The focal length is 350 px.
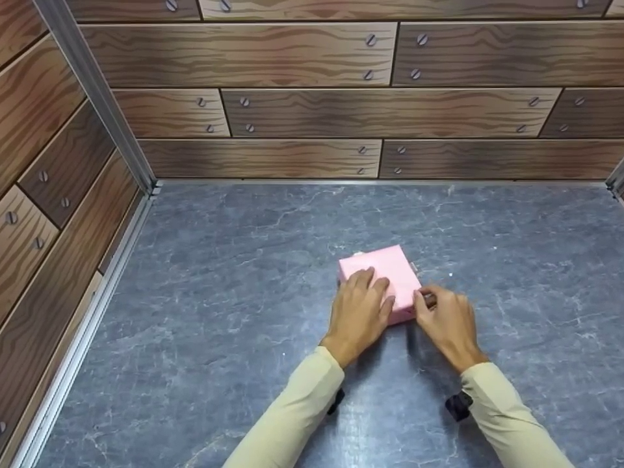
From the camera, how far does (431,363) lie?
1.949 feet

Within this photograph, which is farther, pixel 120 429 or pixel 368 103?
pixel 368 103

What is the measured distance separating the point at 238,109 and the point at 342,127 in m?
0.232

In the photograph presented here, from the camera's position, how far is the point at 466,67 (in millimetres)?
671

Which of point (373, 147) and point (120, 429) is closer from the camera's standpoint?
point (120, 429)

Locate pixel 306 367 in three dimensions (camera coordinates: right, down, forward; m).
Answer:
(-0.006, 0.173, 0.464)

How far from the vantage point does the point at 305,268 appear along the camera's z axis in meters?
0.722

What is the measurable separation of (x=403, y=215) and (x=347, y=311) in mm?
351

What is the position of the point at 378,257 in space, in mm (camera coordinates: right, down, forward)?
(125, 43, 653)

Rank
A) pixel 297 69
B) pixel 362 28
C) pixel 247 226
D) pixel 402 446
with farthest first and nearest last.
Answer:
1. pixel 247 226
2. pixel 297 69
3. pixel 362 28
4. pixel 402 446

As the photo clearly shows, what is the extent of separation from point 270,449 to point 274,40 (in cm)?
65.6

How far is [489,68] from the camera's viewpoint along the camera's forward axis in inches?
26.32

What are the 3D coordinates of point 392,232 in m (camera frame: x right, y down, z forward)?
(0.178, -0.004, 0.771)

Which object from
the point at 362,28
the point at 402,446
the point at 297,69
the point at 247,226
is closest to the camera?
the point at 402,446

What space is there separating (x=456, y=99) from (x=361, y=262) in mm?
405

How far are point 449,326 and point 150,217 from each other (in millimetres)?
686

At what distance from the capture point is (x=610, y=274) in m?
0.683

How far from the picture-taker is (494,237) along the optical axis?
0.750m

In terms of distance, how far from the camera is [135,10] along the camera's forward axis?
0.625 meters

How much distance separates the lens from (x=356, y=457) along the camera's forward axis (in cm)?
51.9

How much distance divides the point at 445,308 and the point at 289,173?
54.5 cm

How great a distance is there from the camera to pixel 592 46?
63.0 centimetres

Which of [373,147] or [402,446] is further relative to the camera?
[373,147]
